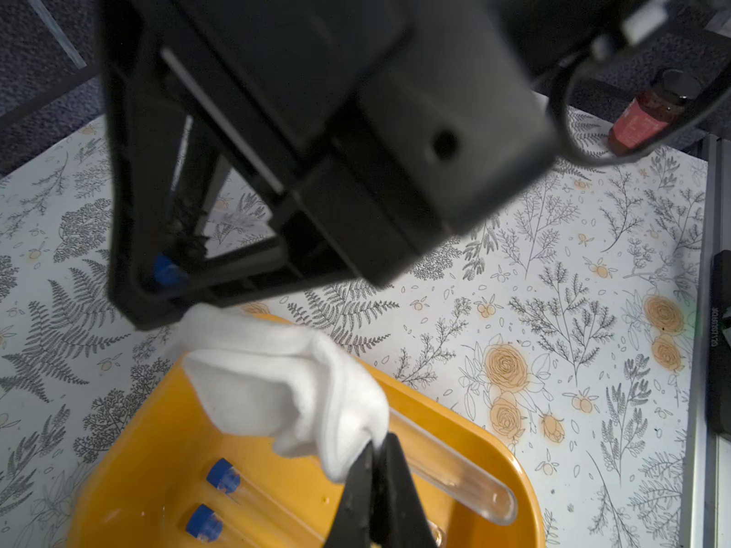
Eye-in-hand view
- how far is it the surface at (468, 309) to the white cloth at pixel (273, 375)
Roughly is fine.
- approx. 10 inches
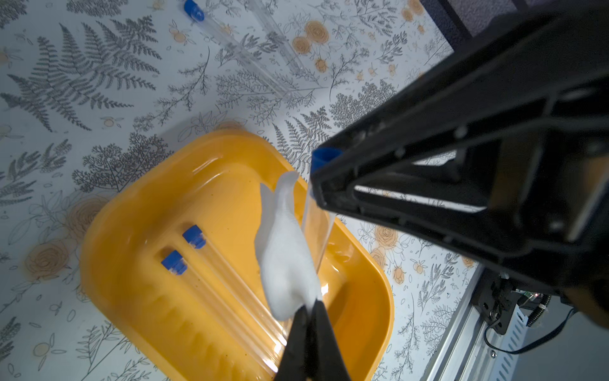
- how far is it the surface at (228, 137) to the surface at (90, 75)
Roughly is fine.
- approx. 7 inches
